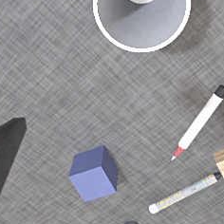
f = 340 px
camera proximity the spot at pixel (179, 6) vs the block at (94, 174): The spot at pixel (179, 6)
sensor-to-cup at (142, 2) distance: 13.7 inches
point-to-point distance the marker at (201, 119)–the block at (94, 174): 5.7 inches
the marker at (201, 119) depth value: 15.9 inches
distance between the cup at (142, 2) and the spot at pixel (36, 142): 8.8 inches
